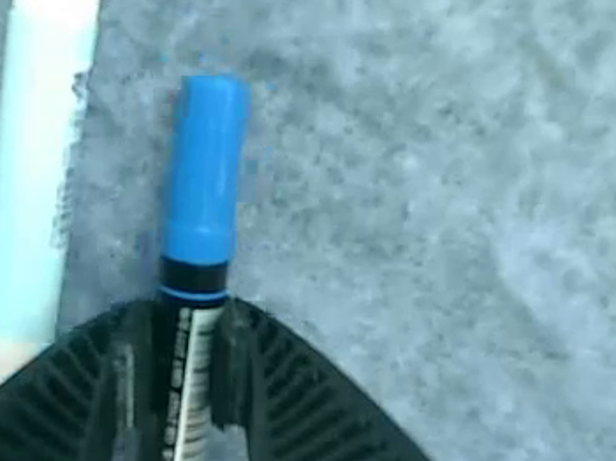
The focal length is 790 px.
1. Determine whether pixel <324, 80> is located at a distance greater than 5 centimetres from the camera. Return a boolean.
true
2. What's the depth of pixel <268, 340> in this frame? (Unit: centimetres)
11.4
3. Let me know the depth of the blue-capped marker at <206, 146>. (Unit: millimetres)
108
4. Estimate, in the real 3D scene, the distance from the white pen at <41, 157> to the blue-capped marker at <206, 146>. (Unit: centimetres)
2.3
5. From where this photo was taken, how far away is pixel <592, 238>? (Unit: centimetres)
12.9
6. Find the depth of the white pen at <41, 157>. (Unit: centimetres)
10.7
